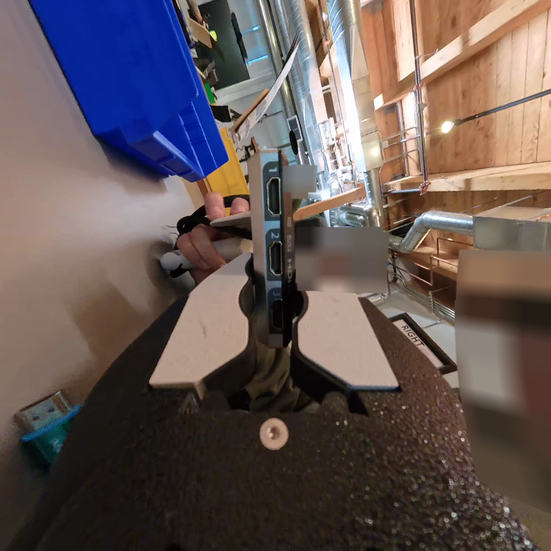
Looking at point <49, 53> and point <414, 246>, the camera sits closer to point <49, 53>.
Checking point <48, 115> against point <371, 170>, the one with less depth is point <48, 115>.
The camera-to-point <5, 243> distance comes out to 10.7 cm.
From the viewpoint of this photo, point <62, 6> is 18.4 cm away.
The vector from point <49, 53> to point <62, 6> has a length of 3.7 cm.
